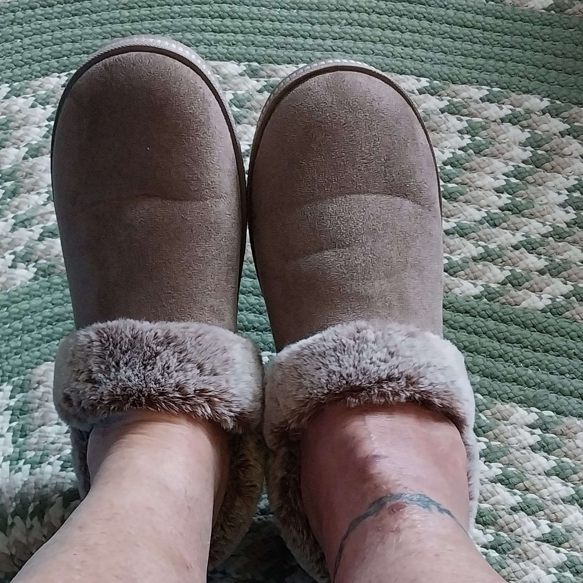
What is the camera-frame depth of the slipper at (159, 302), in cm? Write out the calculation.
Opposite edges: (202, 66), (212, 564)
Physical size across the line of sight ≈ 27.1 cm
Apparent size = √((212 − 202)² + (564 − 66)²) = 498 px
Focal length ≈ 1160 px
Distance = focal length × physical size ÷ apparent size = 1160 × 27.1 ÷ 498 = 63.1 cm
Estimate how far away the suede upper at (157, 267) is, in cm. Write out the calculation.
Opposite edges: (210, 79), (210, 564)
Physical size across the line of sight ≈ 26.4 cm
Apparent size = 564 − 79 = 485 px
Distance = focal length × physical size ÷ apparent size = 1160 × 26.4 ÷ 485 = 63.1 cm
